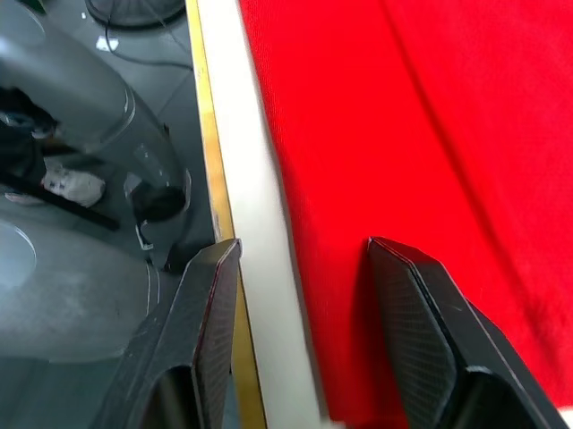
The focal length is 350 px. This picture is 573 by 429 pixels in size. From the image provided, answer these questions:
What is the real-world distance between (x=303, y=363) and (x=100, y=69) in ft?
1.333

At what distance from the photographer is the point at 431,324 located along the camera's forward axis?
63mm

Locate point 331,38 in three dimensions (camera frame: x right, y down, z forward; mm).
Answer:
(17, -66, 132)

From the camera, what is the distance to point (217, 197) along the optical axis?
11.6cm

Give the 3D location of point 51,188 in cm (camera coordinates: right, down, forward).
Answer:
(-55.3, -5.7, 81.9)

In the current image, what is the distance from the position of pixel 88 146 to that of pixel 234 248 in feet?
1.310

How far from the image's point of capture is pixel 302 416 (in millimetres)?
91

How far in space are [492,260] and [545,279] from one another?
0.013 m

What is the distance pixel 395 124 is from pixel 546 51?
0.072 meters

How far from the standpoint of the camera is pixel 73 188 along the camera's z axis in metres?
0.860

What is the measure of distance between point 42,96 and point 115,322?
22.8 cm

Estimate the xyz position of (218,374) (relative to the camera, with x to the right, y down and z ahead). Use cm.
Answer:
(-1.3, 3.2, 6.9)

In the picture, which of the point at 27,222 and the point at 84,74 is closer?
the point at 27,222

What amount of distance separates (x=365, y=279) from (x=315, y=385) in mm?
32

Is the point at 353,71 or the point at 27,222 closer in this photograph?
the point at 353,71

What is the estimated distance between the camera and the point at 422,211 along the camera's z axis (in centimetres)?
10.2

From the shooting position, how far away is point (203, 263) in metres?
0.078

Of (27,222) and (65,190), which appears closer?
(27,222)

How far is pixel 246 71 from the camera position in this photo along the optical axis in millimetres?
131

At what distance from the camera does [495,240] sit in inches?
3.90

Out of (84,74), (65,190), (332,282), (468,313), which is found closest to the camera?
(468,313)

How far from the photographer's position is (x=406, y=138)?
0.370 ft

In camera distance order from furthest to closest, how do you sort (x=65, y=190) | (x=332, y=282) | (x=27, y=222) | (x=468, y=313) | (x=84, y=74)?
(x=65, y=190)
(x=84, y=74)
(x=27, y=222)
(x=332, y=282)
(x=468, y=313)
